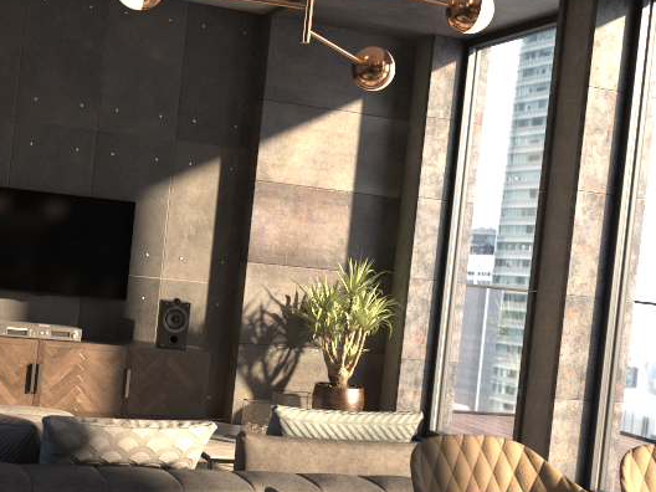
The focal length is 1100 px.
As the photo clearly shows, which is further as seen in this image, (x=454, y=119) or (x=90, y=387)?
(x=454, y=119)

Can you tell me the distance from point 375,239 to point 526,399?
7.00 feet

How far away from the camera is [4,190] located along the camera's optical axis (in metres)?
7.44

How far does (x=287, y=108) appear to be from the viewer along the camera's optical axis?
8143 millimetres

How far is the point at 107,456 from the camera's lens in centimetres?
310

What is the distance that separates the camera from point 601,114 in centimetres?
651

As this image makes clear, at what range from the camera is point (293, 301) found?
820cm

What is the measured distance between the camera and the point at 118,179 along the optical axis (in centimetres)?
784

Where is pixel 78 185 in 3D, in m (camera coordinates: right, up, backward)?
(-1.78, 0.43, -7.73)

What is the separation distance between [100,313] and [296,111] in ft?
6.81

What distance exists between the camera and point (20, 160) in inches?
298

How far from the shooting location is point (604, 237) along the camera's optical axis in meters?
6.54

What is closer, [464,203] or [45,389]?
[45,389]

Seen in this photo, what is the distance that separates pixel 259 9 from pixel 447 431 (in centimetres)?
338

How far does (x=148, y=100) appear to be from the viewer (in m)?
7.92

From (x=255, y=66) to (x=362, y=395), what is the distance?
2565 millimetres

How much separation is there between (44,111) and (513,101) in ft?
10.7

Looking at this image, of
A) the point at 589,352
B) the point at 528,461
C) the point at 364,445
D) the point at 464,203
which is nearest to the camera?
the point at 528,461

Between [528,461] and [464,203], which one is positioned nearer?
[528,461]

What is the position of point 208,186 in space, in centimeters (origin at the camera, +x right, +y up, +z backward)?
(-89, 44, -811)

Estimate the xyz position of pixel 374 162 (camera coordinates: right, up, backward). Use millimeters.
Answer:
(348, 635, -8438)

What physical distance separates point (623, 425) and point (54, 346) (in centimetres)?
360

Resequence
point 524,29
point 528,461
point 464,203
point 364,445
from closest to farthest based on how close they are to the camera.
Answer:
point 528,461, point 364,445, point 524,29, point 464,203
